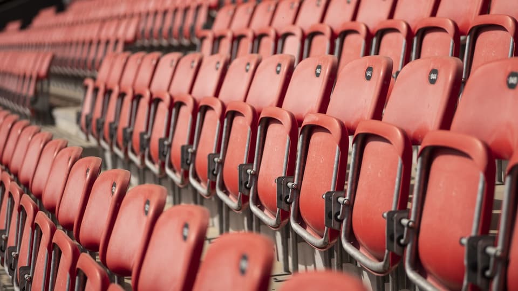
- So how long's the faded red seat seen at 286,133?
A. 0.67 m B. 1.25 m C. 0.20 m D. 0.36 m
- A
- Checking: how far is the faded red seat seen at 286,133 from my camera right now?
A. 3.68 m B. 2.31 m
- A
